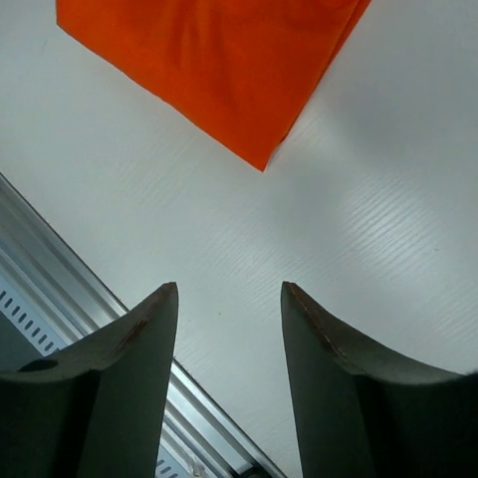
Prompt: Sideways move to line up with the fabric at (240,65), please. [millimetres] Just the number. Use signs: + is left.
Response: -6

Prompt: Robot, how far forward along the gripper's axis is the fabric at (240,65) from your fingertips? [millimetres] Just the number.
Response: 203

